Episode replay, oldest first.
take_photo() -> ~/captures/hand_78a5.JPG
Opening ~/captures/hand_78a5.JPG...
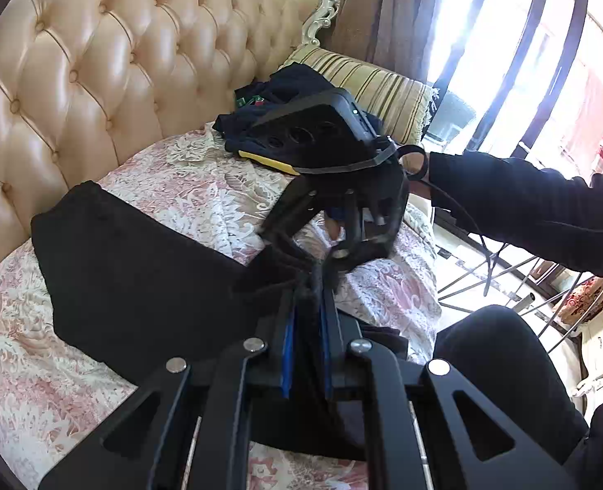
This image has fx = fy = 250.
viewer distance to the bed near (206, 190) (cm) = 37.0
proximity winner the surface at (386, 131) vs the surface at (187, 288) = surface at (187, 288)
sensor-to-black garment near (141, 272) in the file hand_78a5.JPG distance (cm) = 22.7
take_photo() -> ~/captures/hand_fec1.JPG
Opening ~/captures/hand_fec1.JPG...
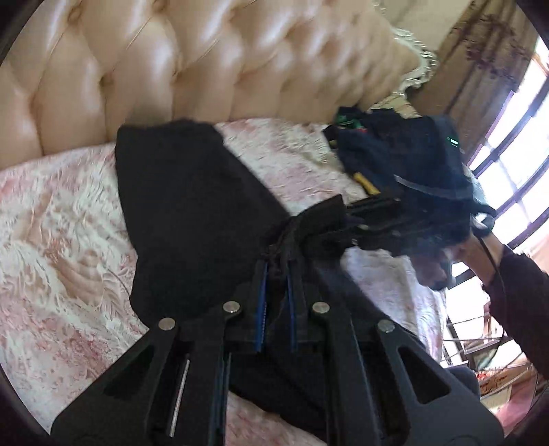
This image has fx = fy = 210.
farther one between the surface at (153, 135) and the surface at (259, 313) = surface at (153, 135)
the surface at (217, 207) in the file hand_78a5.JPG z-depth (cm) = 34.5
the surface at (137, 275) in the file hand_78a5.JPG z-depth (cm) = 22.4
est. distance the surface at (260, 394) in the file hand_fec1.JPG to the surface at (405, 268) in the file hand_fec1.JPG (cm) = 28.9
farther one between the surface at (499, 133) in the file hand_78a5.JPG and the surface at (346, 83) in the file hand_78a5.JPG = surface at (499, 133) in the file hand_78a5.JPG
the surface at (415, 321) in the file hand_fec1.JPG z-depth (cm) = 23.8
